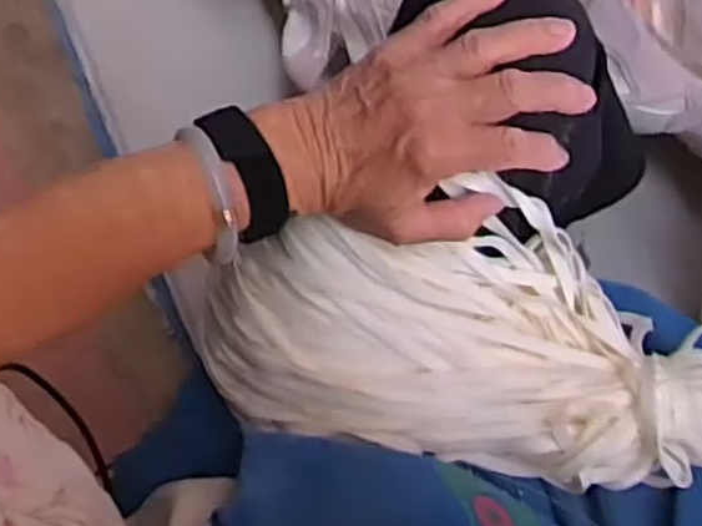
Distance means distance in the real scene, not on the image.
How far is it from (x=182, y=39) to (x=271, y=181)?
0.584m

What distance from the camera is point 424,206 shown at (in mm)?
438

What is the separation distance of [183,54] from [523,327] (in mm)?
605

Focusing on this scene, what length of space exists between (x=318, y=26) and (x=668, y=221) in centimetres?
40.7

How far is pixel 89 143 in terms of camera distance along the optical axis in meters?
0.966

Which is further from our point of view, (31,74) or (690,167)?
(31,74)

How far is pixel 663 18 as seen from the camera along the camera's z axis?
2.035 ft

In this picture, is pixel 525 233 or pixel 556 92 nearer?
pixel 556 92

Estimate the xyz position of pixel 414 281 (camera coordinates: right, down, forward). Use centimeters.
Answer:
(3.3, 1.0, 46.5)

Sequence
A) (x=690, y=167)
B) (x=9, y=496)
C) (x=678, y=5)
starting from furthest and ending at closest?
1. (x=690, y=167)
2. (x=678, y=5)
3. (x=9, y=496)

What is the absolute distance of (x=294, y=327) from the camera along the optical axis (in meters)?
0.488

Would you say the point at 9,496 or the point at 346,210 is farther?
the point at 346,210

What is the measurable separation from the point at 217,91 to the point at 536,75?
611 mm

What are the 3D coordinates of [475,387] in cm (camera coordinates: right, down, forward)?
(6.8, 6.7, 47.9)

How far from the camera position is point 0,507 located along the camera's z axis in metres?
0.275

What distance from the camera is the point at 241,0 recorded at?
931mm

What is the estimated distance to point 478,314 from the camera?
482 mm

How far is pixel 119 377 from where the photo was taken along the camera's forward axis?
3.190ft

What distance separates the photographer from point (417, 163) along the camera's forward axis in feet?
1.364

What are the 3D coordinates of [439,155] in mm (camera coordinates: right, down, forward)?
(42, -51, 417)

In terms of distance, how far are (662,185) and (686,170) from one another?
3.0 centimetres

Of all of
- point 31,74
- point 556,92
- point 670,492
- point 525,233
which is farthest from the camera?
point 31,74

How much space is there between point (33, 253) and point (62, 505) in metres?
0.101
